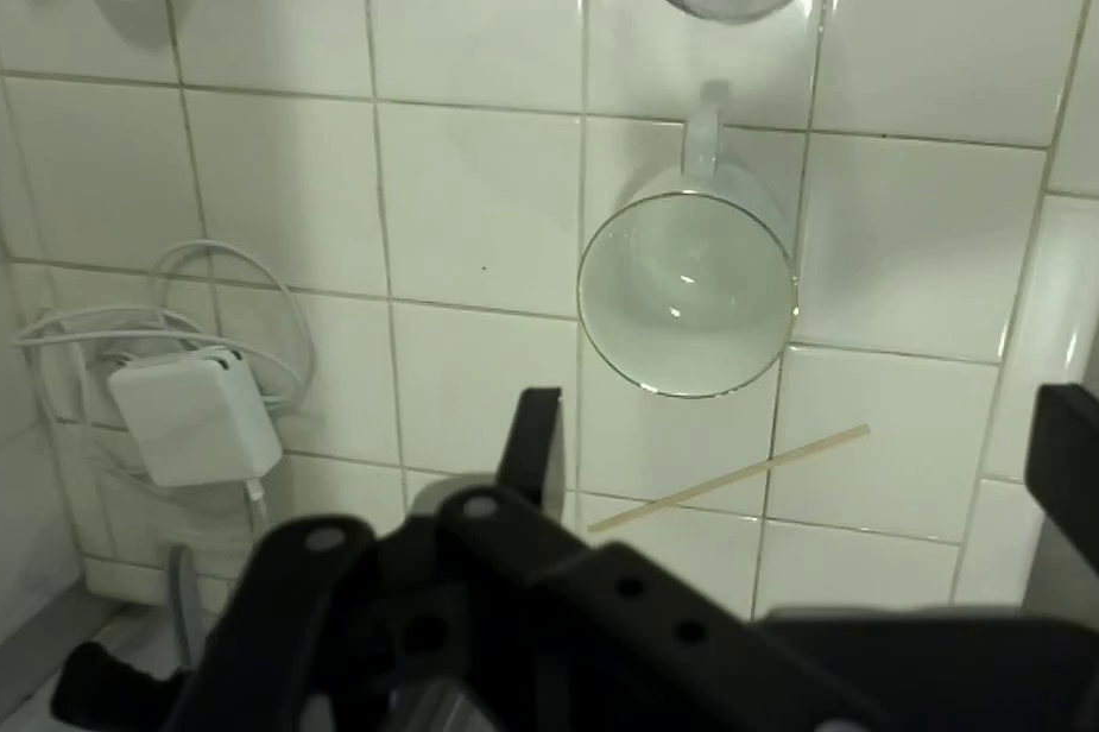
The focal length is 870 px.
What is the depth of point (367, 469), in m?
0.54
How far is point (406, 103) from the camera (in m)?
0.45
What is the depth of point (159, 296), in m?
0.53
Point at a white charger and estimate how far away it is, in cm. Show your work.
Pixel: (196, 418)
Edge pixels: (168, 354), (227, 483)
Size in pixels = sqrt((227 - 168)**2 + (483 - 354)**2) = 142 px
Physical size ~ 8.5 cm
Distance from the camera = focal length * physical size / size in pixels = 870 * 8.5 / 142 = 52.1 cm
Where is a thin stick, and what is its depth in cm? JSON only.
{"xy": [728, 479], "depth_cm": 49.4}
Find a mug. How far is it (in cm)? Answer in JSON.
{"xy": [687, 292], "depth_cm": 38.4}
